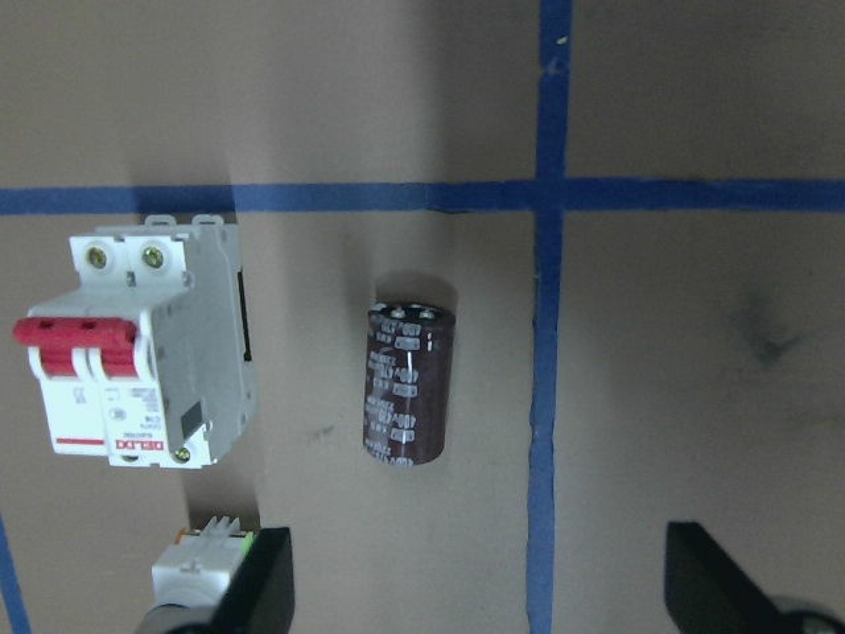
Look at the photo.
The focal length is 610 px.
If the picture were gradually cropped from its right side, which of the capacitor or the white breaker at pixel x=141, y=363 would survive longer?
The white breaker.
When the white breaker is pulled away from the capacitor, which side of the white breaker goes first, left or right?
Left.
